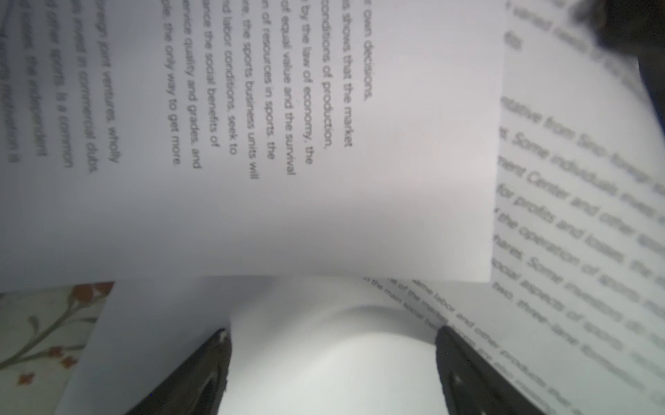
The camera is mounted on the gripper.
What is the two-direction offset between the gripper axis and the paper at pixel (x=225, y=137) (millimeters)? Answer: Left by 39 mm, up by 70 mm.
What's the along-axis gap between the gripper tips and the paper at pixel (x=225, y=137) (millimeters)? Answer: 28 mm.
